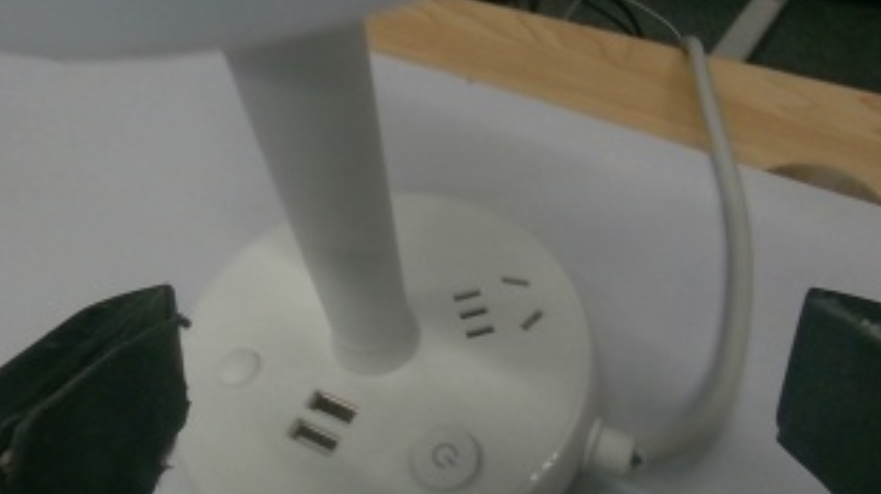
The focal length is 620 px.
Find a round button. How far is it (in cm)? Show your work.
Position in the image: (444, 453)
Opposite edges: (410, 458), (478, 458)
Size in the image = 478 - 410 = 68 px
Real size ~ 1.6 cm
Depth = focal length * real size / size in the image = 620 * 1.6 / 68 = 14.6 cm
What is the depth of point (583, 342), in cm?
16.2
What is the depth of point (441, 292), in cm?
17.6
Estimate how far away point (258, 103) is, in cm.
10.2
